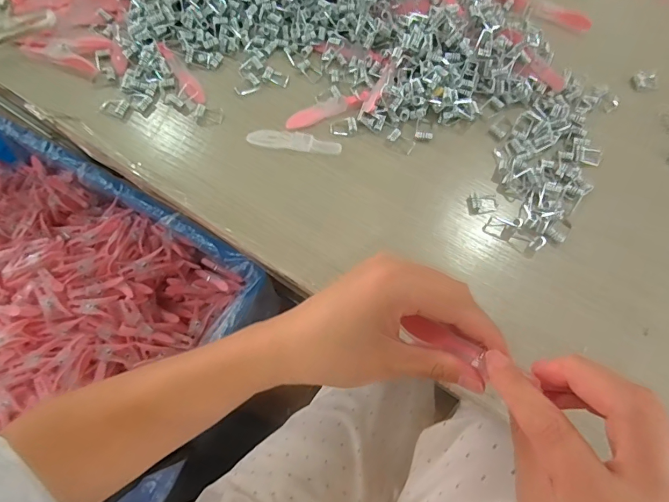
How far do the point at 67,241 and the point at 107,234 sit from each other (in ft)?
0.206

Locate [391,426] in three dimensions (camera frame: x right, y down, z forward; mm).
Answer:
(69, 209, 501)

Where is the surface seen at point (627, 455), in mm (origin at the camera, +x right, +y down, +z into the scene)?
(110, 77, 158)

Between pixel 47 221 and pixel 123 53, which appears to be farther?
pixel 47 221

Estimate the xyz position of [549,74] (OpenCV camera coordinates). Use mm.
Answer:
(192, -157, 375)

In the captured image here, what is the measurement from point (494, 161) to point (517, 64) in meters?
0.098

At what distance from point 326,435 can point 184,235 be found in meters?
0.403

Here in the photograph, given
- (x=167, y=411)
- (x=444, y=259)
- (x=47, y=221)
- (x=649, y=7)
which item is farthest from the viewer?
(x=47, y=221)

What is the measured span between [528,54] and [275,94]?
227 millimetres

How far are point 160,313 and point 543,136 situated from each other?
578mm

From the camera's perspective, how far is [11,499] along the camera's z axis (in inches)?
8.81

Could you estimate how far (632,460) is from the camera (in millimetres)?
157

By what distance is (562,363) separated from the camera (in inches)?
7.19

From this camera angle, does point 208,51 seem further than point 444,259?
Yes

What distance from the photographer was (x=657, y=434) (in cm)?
15.6

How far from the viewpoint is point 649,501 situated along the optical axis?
0.502 ft

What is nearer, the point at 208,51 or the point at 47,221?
the point at 208,51

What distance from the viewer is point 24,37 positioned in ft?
1.278

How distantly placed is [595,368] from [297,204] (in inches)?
9.27

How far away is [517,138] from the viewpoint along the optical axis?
0.359m

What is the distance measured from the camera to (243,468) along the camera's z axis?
19.02 inches

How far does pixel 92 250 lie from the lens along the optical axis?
0.699 m

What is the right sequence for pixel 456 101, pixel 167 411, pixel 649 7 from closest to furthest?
pixel 167 411, pixel 456 101, pixel 649 7
